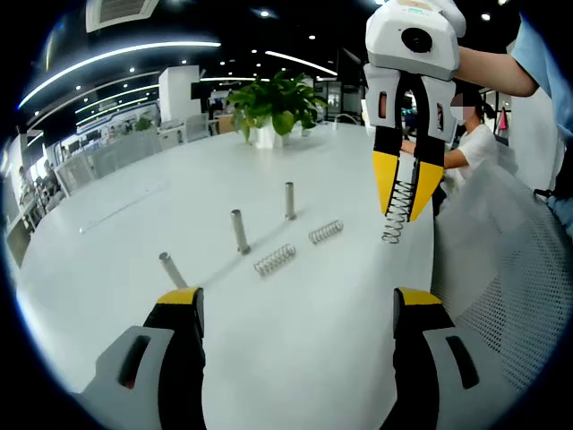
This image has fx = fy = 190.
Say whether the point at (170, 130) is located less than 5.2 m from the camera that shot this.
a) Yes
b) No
a) Yes
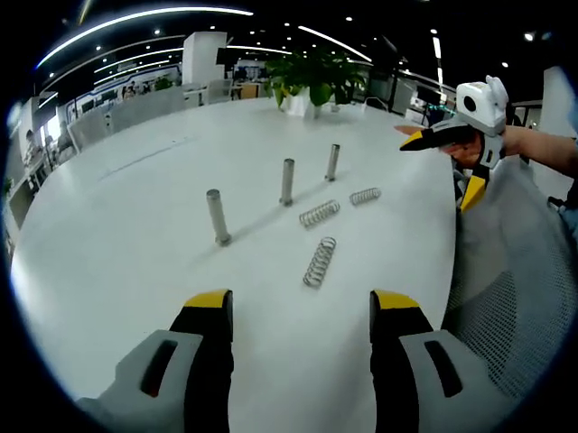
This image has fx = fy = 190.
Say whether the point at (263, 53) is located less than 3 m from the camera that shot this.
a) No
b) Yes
a) No
